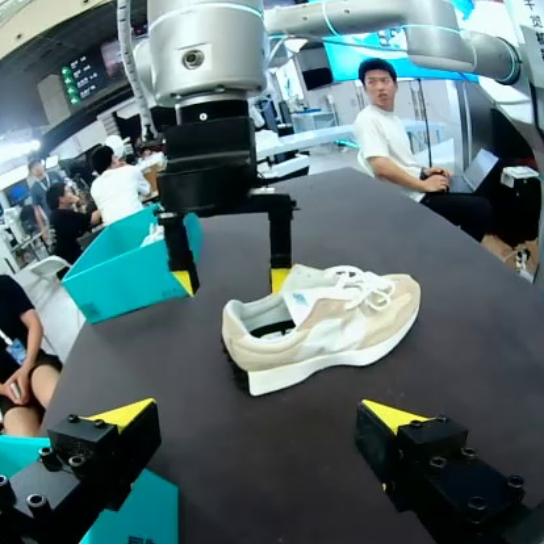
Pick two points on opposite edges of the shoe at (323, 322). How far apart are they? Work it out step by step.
Actual size: about 13.0 cm
Opposite edges: (307, 266), (335, 364)
Size in pixels = sqrt((335 - 307)^2 + (364 - 266)^2) = 102 px
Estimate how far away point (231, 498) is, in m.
0.251
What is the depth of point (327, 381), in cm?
34.3
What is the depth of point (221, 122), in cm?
18.0
